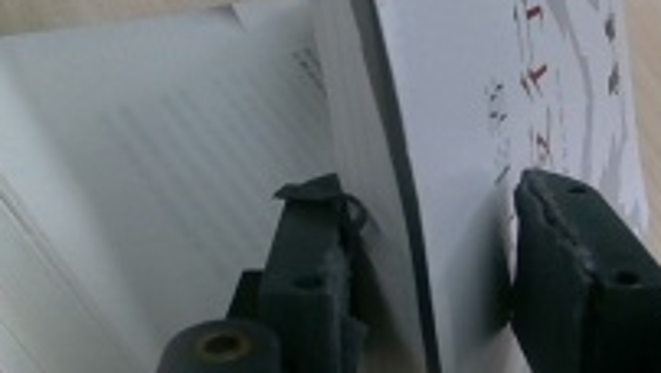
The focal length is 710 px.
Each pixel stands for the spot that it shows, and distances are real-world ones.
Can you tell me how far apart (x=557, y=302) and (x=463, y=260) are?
14mm

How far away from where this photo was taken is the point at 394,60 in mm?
83

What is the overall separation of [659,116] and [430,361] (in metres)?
0.287

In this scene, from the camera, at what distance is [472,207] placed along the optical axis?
0.095 meters

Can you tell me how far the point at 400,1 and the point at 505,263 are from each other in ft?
0.146

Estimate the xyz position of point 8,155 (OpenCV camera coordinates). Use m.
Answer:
(-0.066, -0.006, 0.150)

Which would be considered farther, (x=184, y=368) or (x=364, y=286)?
(x=364, y=286)

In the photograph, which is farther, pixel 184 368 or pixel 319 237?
pixel 319 237

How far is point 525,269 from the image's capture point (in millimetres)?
97

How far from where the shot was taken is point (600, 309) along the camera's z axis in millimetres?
73

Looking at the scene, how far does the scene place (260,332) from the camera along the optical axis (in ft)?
0.235

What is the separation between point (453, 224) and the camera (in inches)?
3.60

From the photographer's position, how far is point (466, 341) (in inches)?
3.71

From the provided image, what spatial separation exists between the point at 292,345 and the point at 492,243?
39 mm

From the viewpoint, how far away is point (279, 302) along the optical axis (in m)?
0.075

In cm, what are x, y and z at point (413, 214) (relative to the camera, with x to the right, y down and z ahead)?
(1.0, 0.3, 8.6)

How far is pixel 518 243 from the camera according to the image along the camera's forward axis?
0.101 m

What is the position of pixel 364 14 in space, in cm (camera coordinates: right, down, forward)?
(0.4, -2.0, 8.1)

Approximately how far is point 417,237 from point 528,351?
0.024 metres
